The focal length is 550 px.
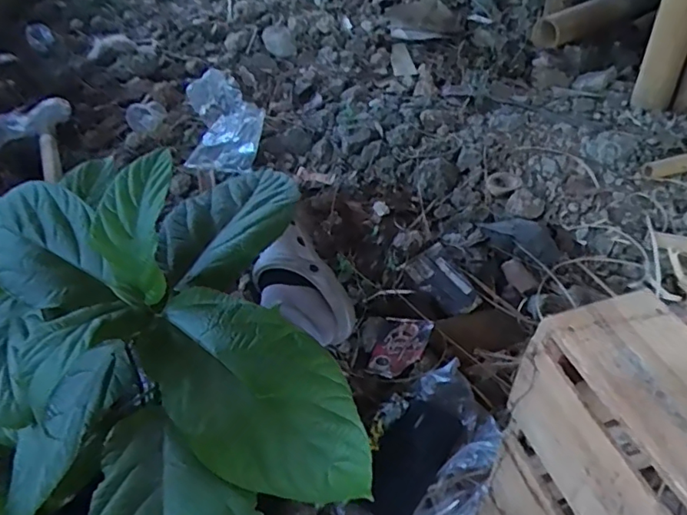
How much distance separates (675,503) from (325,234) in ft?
2.481

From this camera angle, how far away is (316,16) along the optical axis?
1.594 meters

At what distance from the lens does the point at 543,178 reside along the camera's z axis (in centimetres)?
111.8

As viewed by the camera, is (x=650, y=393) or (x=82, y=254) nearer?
(x=650, y=393)

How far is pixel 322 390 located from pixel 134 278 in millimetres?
169

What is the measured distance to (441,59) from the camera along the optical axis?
4.684ft

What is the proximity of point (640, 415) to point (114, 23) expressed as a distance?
5.063 feet

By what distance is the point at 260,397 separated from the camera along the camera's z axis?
0.406m

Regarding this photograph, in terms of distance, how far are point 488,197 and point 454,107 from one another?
292 millimetres

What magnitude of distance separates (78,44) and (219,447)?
4.242ft

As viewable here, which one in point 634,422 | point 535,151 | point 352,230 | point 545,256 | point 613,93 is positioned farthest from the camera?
point 613,93

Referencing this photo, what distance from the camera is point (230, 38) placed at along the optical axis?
1.456m

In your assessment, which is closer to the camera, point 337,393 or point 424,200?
point 337,393

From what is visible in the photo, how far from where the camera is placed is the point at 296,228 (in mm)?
854

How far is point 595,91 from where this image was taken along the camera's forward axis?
4.297ft

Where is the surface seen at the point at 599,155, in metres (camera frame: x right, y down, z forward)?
(0.526, -0.210, 1.137)

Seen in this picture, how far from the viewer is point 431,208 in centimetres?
107.2

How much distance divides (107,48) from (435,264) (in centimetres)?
99.1

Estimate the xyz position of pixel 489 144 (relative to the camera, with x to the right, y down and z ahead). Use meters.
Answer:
(0.313, -0.242, 1.179)

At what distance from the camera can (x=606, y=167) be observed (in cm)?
111.8

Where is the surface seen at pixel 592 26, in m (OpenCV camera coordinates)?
(0.639, -0.594, 1.420)

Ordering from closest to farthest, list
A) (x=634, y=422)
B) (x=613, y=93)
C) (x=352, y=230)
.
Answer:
(x=634, y=422)
(x=352, y=230)
(x=613, y=93)
